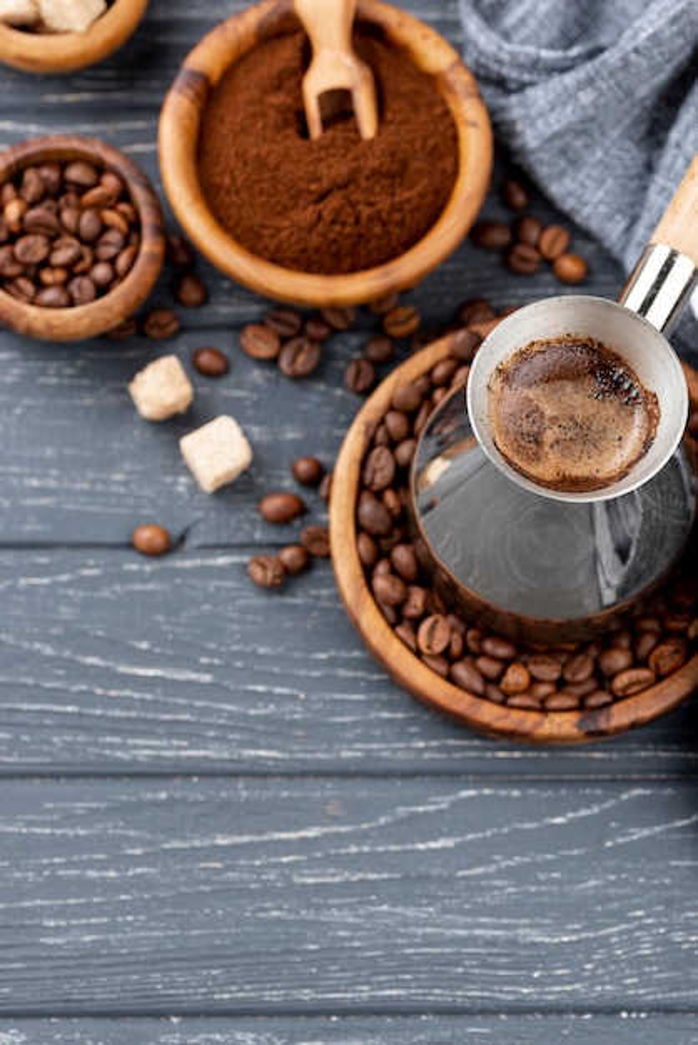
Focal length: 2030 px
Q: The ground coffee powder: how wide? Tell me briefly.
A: The ground coffee powder: about 6.5 cm.
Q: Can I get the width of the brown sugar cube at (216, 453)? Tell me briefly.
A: Best guess: 1.8 cm.
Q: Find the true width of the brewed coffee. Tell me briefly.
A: 3.8 cm, roughly.
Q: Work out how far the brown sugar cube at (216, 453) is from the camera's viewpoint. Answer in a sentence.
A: The brown sugar cube at (216, 453) sits about 53.7 cm away.
